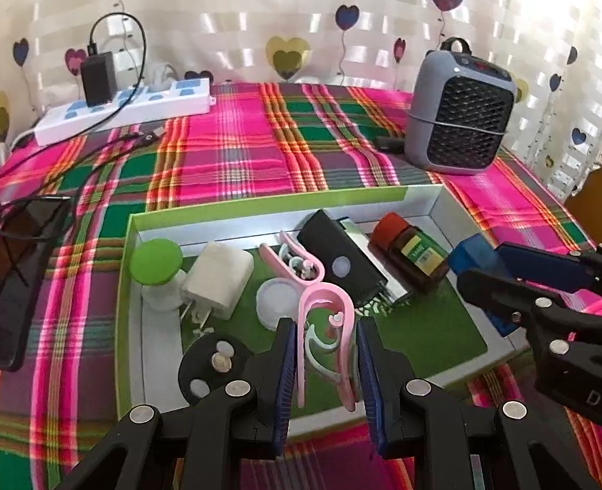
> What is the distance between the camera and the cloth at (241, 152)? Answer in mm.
Approximately 303 mm
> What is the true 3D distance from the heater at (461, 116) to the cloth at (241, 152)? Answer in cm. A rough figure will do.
Approximately 22 cm
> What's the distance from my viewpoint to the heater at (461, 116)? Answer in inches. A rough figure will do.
Approximately 10 in
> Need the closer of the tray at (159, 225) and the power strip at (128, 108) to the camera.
The tray
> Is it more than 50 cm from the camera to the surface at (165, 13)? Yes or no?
No
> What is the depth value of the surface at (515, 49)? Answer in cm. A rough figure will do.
Approximately 44 cm
